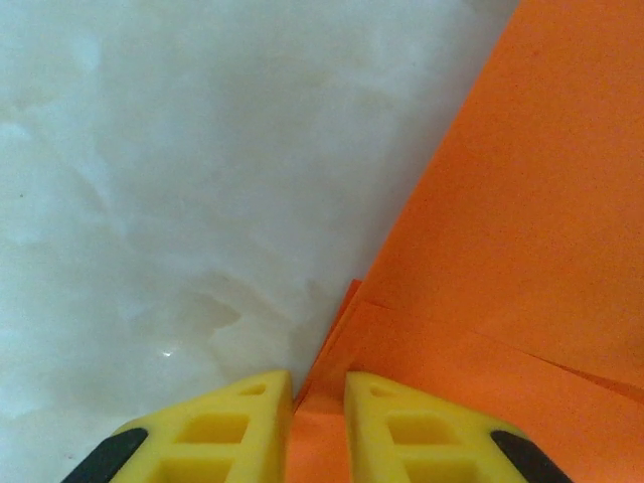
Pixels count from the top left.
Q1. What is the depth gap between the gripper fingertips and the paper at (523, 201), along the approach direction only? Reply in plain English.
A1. Looks like 0.007 m.

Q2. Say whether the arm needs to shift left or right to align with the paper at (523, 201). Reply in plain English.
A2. It's right for the paper at (523, 201).

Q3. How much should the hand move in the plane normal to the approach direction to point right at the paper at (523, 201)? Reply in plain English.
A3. Move 0.042 m to the right and 0.044 m up.

